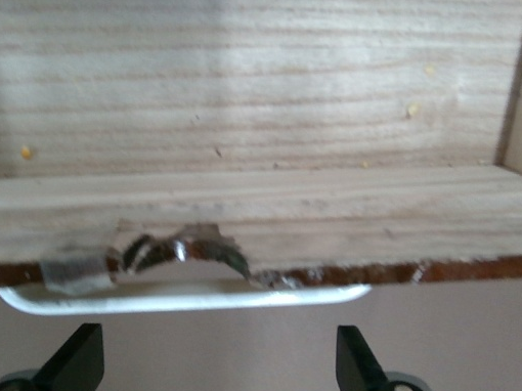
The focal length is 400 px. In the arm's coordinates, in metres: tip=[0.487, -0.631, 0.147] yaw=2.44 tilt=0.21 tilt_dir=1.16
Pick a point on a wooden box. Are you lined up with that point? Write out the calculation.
Wooden box: at (345, 116)
Going straight down, the gripper lands at: (219, 295)
Error right in the picture: about 0.061 m
Error up in the picture: about 0.089 m
Picture right, in the arm's axes = (cos(yaw), sin(yaw)) = (cos(2.44), sin(2.44)) = (-0.764, 0.645)
Picture up, in the arm's axes = (-sin(yaw), cos(yaw)) = (-0.645, -0.764)
Move = error right * picture right + error up * picture up = 0.061 * (-0.764, 0.645) + 0.089 * (-0.645, -0.764) = (-0.104, -0.029) m
Goal = tip + move = (0.487, -0.631) + (-0.104, -0.029) = (0.383, -0.660) m
Length of the move = sqrt((-0.104)^2 + (-0.029)^2) = 0.108 m
Lined up (within 0.02 m)? 0.108 >= 0.02, so no
